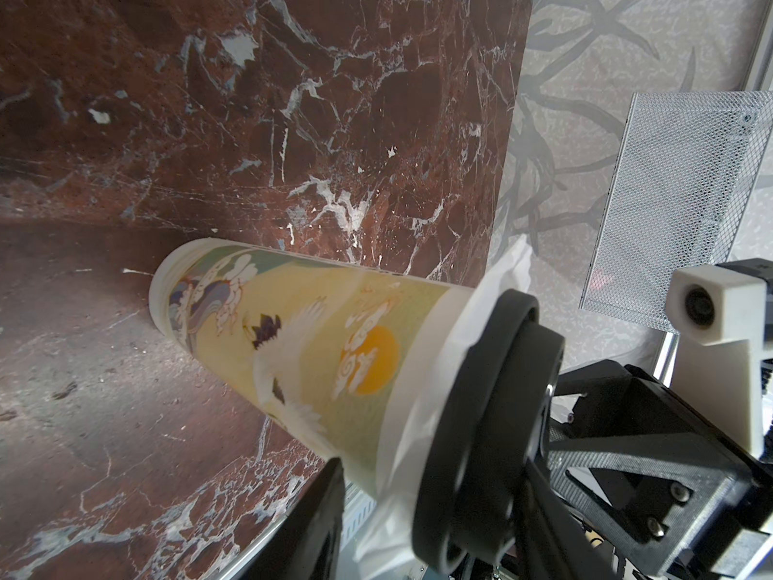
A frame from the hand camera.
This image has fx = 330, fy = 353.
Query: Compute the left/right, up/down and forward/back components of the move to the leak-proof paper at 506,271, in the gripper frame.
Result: 2.8 cm right / 4.5 cm up / 3.5 cm forward
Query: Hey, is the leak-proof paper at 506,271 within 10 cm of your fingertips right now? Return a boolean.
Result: True
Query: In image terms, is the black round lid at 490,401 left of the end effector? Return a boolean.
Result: False
